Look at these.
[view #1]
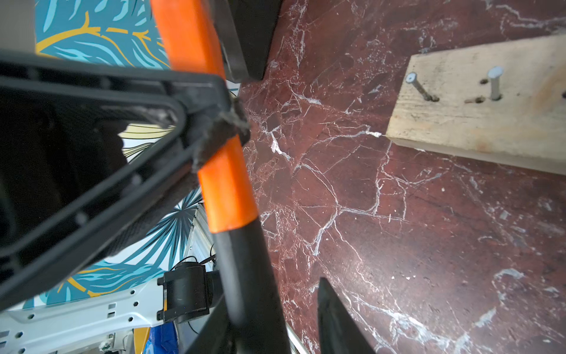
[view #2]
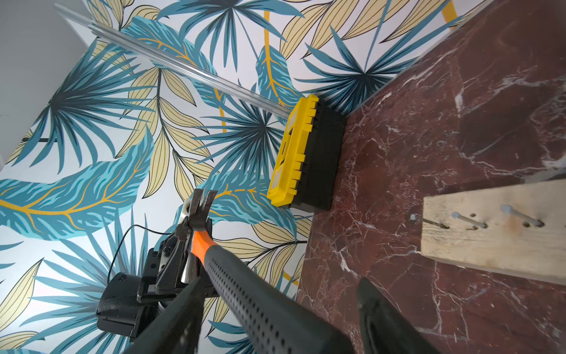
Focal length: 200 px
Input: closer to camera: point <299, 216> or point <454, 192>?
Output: point <454, 192>
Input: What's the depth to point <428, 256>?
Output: 264 mm
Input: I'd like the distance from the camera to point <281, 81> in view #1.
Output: 418 mm
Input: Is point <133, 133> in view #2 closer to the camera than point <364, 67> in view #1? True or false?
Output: false
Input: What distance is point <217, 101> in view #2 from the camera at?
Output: 791 mm
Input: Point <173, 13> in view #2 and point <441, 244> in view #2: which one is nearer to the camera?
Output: point <441, 244> in view #2
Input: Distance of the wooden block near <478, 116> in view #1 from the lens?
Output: 159 mm
